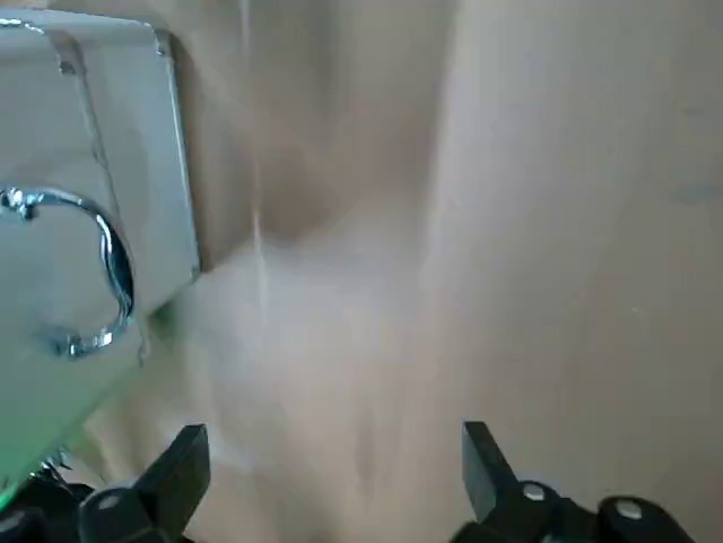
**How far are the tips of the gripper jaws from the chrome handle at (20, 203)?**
24.3 cm

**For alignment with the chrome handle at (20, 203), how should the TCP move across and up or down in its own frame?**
left 19.7 cm, up 8.4 cm

